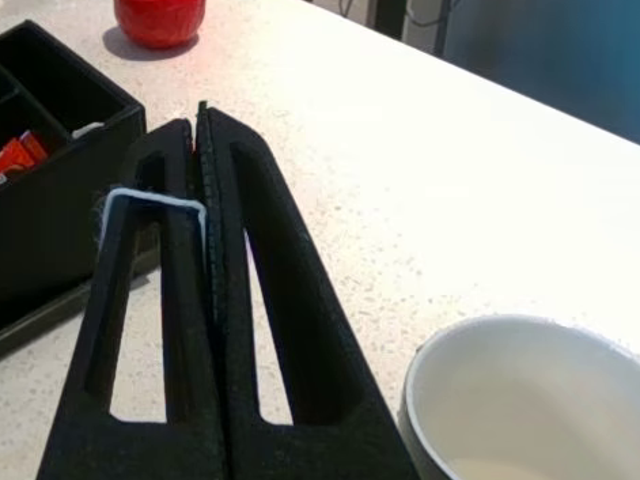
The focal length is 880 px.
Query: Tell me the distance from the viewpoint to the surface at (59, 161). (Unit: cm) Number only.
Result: 41.5
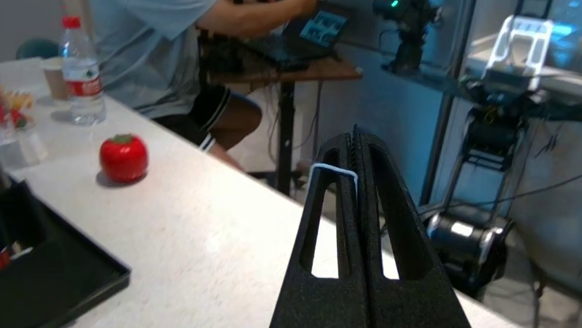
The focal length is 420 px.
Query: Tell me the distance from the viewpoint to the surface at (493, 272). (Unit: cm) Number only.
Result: 130.2
